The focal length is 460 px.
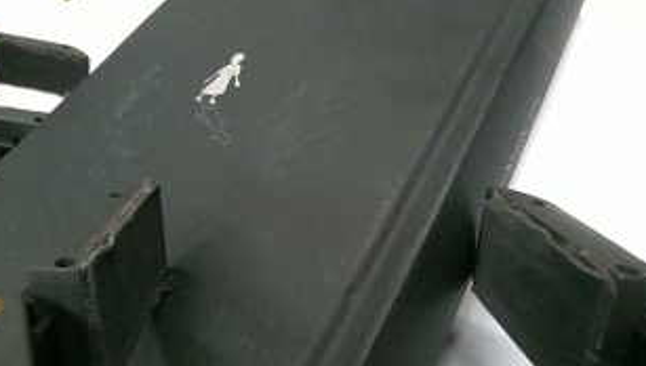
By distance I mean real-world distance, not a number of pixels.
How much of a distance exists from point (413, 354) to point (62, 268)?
61 mm

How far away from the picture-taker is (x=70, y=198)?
0.121m

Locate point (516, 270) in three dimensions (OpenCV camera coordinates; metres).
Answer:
(0.034, 0.016, 0.084)

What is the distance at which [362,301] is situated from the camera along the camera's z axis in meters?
0.078

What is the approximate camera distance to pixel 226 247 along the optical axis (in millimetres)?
92

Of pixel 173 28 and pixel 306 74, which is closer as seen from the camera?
pixel 306 74

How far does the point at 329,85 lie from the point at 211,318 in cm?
6.4

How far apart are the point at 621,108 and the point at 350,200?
0.359 ft

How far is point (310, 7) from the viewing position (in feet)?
0.508

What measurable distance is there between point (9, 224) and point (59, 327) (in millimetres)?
80

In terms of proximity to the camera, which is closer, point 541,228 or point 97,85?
point 541,228

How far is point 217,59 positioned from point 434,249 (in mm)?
100

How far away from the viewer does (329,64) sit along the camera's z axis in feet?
0.409

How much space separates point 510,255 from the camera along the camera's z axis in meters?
0.086

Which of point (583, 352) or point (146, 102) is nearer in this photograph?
point (583, 352)

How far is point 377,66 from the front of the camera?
11.6 cm

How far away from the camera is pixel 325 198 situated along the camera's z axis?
9.2cm

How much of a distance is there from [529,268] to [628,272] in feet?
0.053

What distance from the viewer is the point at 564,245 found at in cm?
7.5

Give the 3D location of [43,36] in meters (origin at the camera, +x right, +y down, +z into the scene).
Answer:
(-0.197, -0.103, 0.307)

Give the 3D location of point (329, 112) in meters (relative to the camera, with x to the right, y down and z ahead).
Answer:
(0.001, -0.016, 0.108)

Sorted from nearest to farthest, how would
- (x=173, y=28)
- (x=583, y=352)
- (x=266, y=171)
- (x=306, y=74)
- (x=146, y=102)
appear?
(x=583, y=352) < (x=266, y=171) < (x=306, y=74) < (x=146, y=102) < (x=173, y=28)

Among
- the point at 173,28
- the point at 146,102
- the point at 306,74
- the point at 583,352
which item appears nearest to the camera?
the point at 583,352
